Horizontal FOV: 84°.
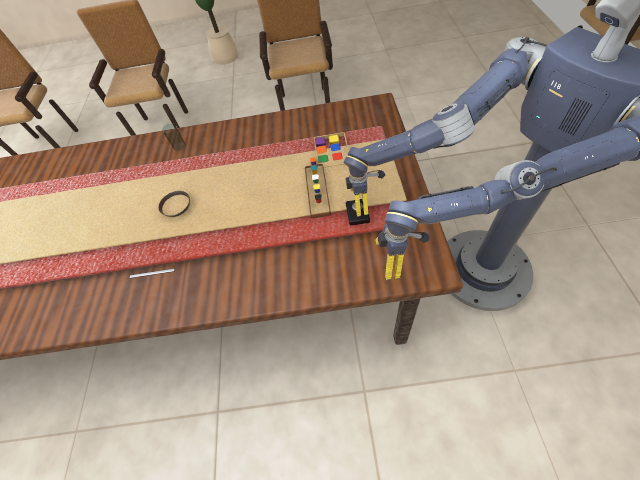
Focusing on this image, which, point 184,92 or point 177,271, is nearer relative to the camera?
point 177,271

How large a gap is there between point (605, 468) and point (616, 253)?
3.994ft

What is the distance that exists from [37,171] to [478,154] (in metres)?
2.91

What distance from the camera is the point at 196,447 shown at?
183.4cm

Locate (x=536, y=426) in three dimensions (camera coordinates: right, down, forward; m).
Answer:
(1.054, 0.908, 1.718)

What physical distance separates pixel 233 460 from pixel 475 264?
1.69 meters

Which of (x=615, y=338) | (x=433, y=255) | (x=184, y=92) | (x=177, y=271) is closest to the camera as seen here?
(x=433, y=255)

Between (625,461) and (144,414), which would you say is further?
(144,414)

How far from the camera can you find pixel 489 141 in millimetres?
2777

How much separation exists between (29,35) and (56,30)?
1.167ft

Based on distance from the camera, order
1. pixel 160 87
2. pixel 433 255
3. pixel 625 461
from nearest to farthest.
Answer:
pixel 433 255
pixel 625 461
pixel 160 87

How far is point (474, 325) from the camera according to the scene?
201.4 cm

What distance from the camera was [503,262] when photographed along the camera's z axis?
2.00 m

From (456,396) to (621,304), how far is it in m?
1.10

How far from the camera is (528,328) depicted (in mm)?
1972

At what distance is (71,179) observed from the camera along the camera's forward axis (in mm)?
1868

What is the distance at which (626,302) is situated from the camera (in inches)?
78.33

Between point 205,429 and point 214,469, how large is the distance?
0.20 metres

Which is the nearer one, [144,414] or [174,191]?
[174,191]

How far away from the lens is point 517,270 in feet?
6.95

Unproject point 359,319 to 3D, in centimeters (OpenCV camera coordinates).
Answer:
(23.6, 47.5, 210.9)

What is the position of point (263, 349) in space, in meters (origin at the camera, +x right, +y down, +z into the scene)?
(-0.332, 0.644, 2.075)

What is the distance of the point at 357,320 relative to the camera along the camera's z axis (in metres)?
2.11
